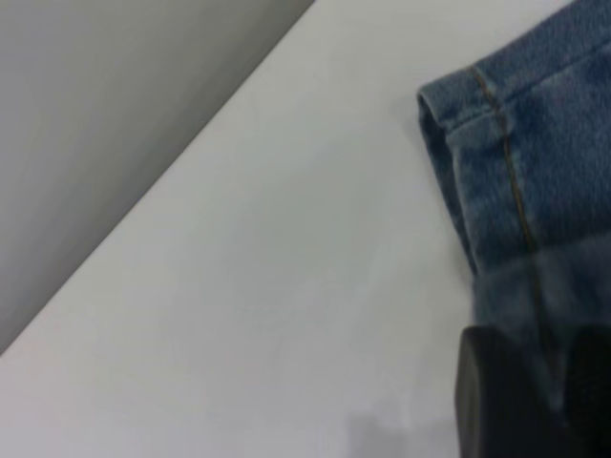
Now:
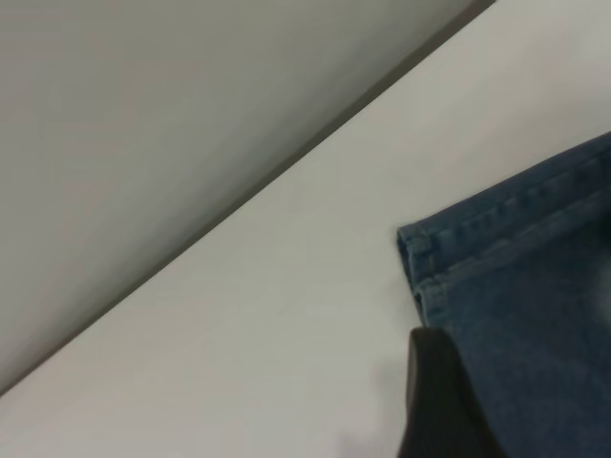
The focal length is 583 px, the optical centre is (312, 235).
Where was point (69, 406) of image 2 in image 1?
out of view
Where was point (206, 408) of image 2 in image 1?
out of view
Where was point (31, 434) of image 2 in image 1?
out of view
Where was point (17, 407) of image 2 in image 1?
out of view
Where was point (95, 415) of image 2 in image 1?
out of view
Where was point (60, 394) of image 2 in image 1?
out of view
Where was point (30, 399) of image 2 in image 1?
out of view
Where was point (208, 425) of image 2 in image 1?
out of view
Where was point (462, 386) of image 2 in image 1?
on the gripper
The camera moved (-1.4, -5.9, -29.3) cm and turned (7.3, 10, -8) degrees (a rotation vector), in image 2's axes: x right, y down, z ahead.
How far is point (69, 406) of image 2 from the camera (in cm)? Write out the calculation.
Match in image 1: out of view, so can't triangulate
Estimated depth ≈ 46.9 cm
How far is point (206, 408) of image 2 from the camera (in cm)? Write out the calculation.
Match in image 1: out of view, so can't triangulate
Estimated depth ≈ 40.7 cm
